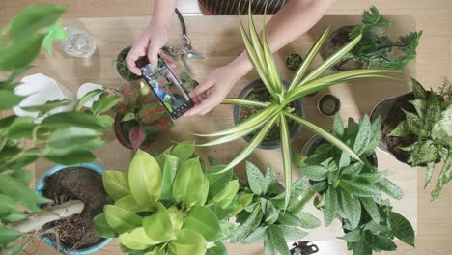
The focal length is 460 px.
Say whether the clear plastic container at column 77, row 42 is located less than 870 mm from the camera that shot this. no
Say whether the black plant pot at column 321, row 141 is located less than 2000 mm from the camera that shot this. yes
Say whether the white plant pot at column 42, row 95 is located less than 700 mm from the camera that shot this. no
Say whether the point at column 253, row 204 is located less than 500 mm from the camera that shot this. no
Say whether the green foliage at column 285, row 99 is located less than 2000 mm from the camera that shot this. yes
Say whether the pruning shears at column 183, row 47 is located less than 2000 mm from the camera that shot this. yes
